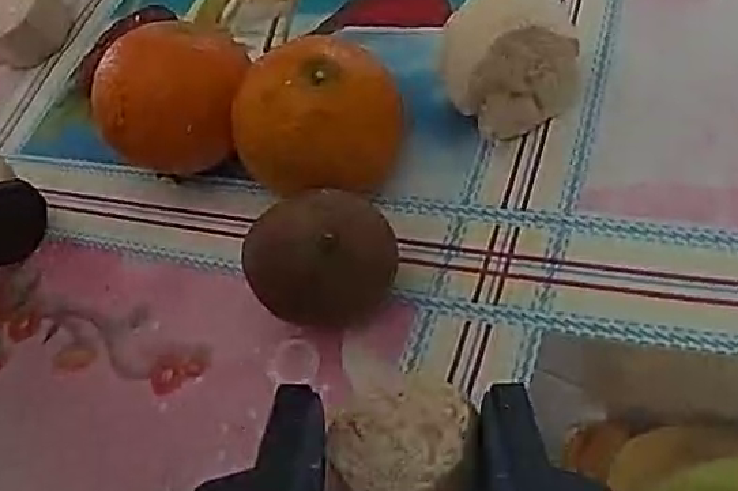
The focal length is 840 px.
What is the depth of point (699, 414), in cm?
12.1
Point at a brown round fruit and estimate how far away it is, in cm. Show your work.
Pixel: (323, 257)
Edge pixels: (241, 259), (398, 259)
Apparent size = 398 - 241 = 157 px
Real size: about 2.7 cm
Distance = focal length * real size / apparent size = 840 * 2.7 / 157 = 14.4 cm
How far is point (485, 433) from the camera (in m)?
0.106
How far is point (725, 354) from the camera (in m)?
0.125
